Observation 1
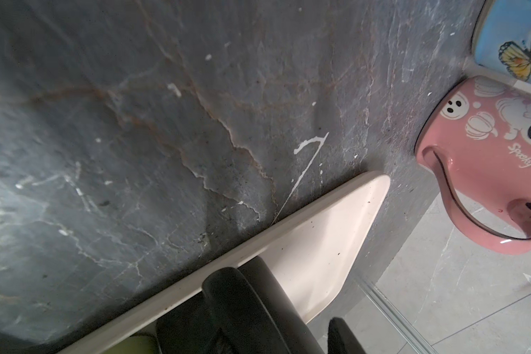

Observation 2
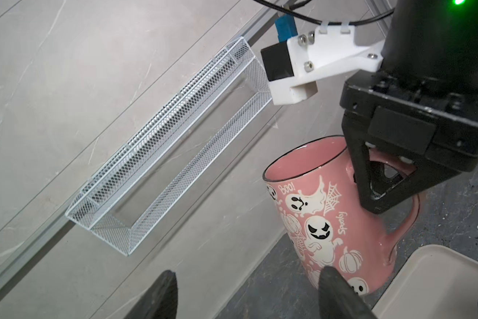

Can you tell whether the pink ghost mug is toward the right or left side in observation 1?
right
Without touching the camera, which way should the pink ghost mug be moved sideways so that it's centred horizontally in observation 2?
left
